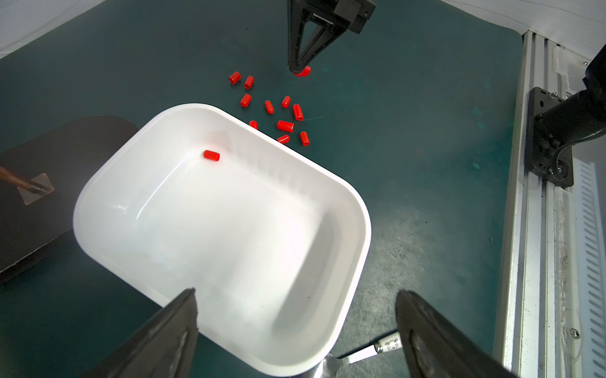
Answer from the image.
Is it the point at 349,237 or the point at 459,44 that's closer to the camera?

the point at 349,237

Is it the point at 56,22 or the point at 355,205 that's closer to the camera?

the point at 355,205

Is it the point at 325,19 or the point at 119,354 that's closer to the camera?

the point at 119,354

